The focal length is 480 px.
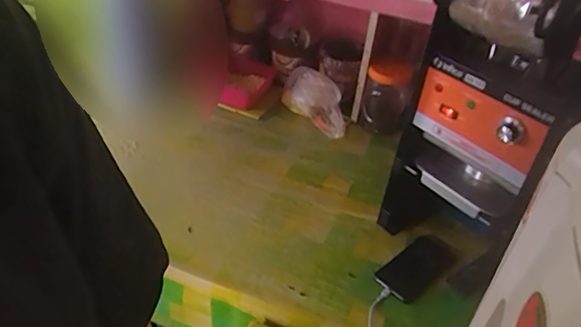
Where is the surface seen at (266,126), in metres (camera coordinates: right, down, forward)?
(-0.058, -0.090, 1.160)

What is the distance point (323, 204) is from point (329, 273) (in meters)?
0.181

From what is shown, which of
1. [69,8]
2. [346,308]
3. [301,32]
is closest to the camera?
[346,308]

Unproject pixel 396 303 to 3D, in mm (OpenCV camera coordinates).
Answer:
(171, 225, 767)

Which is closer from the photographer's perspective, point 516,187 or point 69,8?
point 516,187

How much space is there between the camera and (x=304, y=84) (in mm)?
1149

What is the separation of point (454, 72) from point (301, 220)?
386mm

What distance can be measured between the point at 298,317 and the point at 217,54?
0.838 metres

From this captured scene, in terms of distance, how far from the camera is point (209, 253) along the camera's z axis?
820 mm

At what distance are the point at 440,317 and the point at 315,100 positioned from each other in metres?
0.603

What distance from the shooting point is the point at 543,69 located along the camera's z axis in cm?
67.5

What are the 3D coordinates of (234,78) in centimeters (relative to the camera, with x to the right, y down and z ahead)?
(-15.4, -23.5, 132.5)

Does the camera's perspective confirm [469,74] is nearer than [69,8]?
Yes

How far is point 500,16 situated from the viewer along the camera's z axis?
1.966ft

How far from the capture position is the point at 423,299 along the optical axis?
77.4 centimetres

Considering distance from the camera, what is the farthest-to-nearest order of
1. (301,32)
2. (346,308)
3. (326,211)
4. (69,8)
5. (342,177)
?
(69,8), (301,32), (342,177), (326,211), (346,308)

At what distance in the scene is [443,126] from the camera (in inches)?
28.53

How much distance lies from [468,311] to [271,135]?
58.0 centimetres

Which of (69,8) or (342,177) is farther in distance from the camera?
(69,8)

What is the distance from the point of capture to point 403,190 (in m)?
0.947

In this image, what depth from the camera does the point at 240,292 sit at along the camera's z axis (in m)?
0.746

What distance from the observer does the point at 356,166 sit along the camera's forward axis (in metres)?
1.070

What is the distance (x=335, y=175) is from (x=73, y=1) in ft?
3.376
